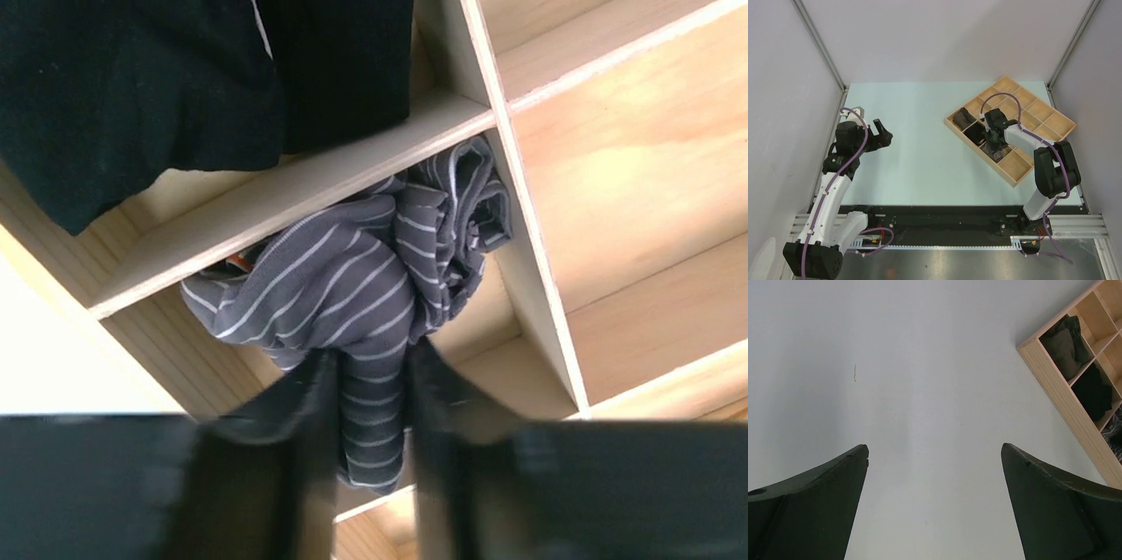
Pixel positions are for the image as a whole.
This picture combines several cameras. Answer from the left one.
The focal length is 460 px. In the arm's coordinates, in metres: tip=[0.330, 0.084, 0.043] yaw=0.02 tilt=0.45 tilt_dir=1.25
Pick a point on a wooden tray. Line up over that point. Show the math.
Wooden tray: at (292, 187)
Spot straight below the gripper: (371, 332)
Offset right in the image ≈ -0.021 m
Offset up in the image ≈ 0.051 m
Image right, in the arm's axes = (cos(yaw), sin(yaw)) = (cos(0.02), sin(0.02)) = (1.000, 0.020)
Image up, in the arm's axes = (-sin(yaw), cos(yaw)) = (-0.020, 1.000)
Move = offset right × image right + offset up × image up = -0.021 × (1.000, 0.020) + 0.051 × (-0.020, 1.000) = (-0.022, 0.051) m
New position = tip + move = (0.330, 0.084) + (-0.022, 0.051) = (0.308, 0.135) m
Length of the move = √((-0.022)² + 0.051²) = 0.056 m
Lined up to begin with (within 0.02 m)? 0.056 ≥ 0.02, so no
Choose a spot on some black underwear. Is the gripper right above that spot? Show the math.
Black underwear: at (117, 81)
Spot straight below the gripper: (371, 332)
Offset right in the image ≈ -0.050 m
Offset up in the image ≈ 0.078 m
Image right, in the arm's axes = (cos(yaw), sin(yaw)) = (cos(0.02), sin(0.02)) = (1.000, 0.020)
Image up, in the arm's axes = (-sin(yaw), cos(yaw)) = (-0.020, 1.000)
Move = offset right × image right + offset up × image up = -0.050 × (1.000, 0.020) + 0.078 × (-0.020, 1.000) = (-0.052, 0.077) m
New position = tip + move = (0.330, 0.084) + (-0.052, 0.077) = (0.278, 0.161) m
Length of the move = √((-0.052)² + 0.077²) = 0.093 m
Lined up (within 0.02 m)? 0.093 ≥ 0.02, so no
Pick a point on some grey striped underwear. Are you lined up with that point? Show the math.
Grey striped underwear: at (351, 285)
Spot straight below the gripper: (371, 332)
Offset right in the image ≈ -0.008 m
Offset up in the image ≈ 0.030 m
Image right, in the arm's axes = (cos(yaw), sin(yaw)) = (cos(0.02), sin(0.02)) = (1.000, 0.020)
Image up, in the arm's axes = (-sin(yaw), cos(yaw)) = (-0.020, 1.000)
Move = offset right × image right + offset up × image up = -0.008 × (1.000, 0.020) + 0.030 × (-0.020, 1.000) = (-0.009, 0.030) m
New position = tip + move = (0.330, 0.084) + (-0.009, 0.030) = (0.321, 0.114) m
Length of the move = √((-0.009)² + 0.030²) = 0.031 m
Lined up (within 0.02 m)? 0.031 ≥ 0.02, so no
